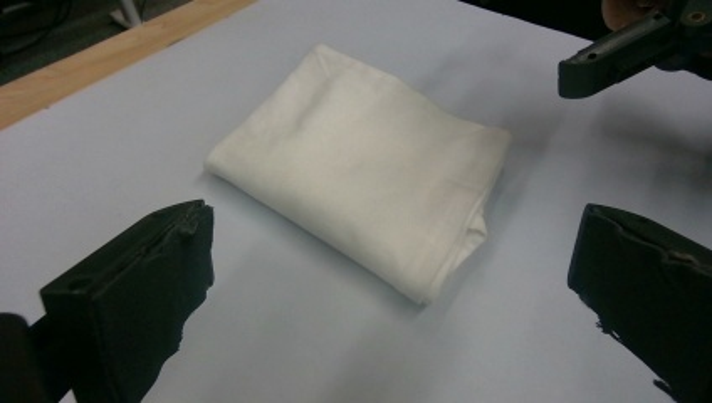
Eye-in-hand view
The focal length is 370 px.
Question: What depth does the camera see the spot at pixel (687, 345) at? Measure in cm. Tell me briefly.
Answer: Close to 6.2 cm.

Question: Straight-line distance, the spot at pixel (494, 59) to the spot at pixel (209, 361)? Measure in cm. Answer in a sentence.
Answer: It's about 36.5 cm.

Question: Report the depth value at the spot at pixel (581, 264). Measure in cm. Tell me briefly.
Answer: 8.2 cm from the camera.

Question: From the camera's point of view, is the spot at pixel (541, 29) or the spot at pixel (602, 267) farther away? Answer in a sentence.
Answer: The spot at pixel (541, 29) is the farther one.

